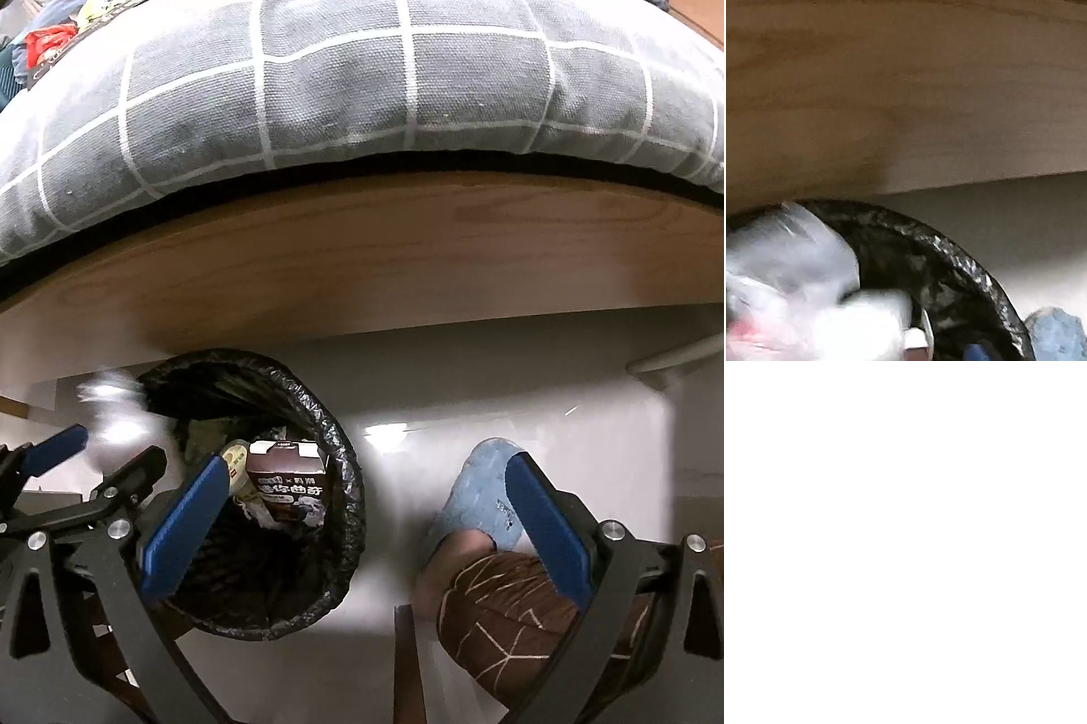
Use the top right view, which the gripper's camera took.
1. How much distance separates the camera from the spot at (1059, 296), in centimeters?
54.8 cm
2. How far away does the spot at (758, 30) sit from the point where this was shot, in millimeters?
115 mm
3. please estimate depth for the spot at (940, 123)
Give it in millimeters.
200 mm
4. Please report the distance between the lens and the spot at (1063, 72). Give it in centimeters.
18.0 cm
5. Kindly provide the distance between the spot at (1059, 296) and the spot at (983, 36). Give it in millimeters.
494 mm
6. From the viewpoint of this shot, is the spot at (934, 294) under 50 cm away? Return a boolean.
true
